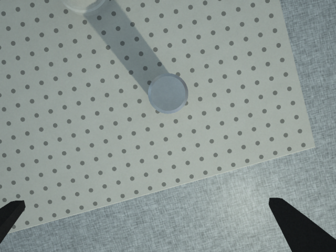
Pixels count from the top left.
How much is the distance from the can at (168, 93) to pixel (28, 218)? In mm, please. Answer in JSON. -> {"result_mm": 366}
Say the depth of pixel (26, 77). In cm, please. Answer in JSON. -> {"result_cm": 48.5}
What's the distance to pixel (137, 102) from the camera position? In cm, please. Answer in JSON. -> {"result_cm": 48.9}
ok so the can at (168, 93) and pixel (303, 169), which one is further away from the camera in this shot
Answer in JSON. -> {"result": "pixel (303, 169)"}
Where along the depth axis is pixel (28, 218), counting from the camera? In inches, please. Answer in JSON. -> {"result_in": 19.9}
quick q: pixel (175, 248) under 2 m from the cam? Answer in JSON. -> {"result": true}
